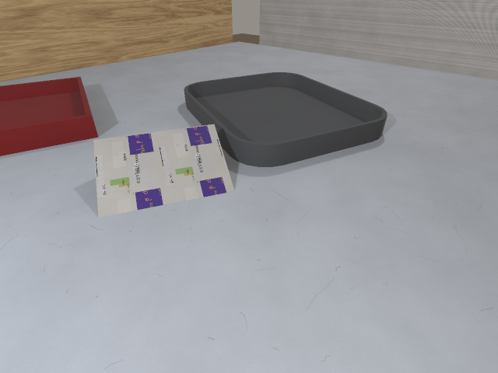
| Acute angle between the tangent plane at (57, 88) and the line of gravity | 0 degrees |
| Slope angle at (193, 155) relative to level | 27 degrees |
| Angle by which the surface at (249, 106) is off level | 0 degrees |
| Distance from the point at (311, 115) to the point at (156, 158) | 218 millimetres |
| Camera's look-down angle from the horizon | 35 degrees |
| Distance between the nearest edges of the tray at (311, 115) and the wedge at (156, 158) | 11 millimetres |
